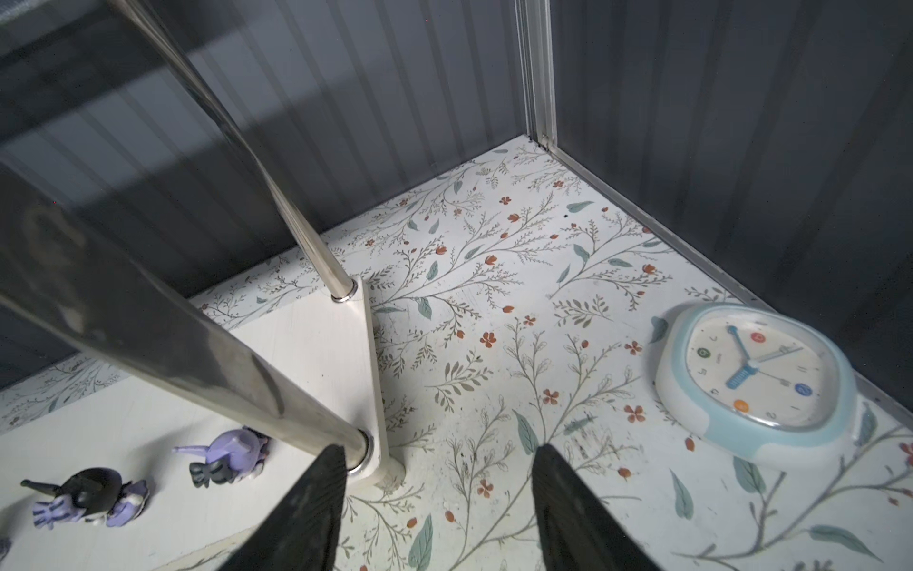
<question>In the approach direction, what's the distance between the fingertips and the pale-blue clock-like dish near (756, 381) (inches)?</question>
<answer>3.8 inches</answer>
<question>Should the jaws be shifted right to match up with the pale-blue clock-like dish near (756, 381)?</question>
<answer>yes</answer>
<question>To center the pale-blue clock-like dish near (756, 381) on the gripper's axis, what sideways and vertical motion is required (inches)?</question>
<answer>8.4 inches to the right / 2.6 inches down</answer>
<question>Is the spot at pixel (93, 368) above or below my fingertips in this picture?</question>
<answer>above</answer>
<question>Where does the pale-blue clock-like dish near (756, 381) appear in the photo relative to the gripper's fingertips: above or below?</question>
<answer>above</answer>
